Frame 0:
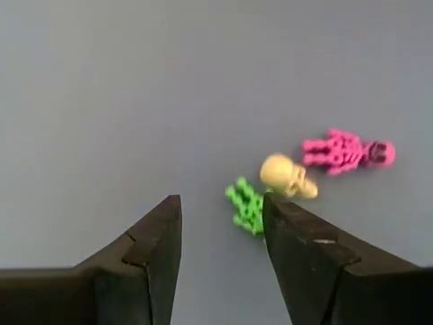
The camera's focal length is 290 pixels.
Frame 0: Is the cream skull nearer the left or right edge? Right
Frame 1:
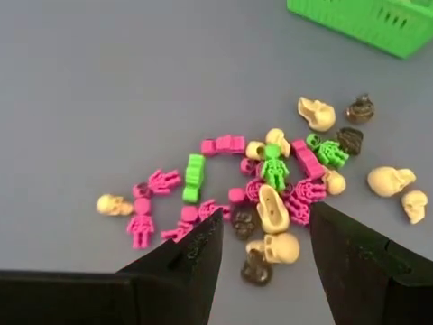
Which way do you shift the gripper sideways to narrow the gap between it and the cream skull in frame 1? Right
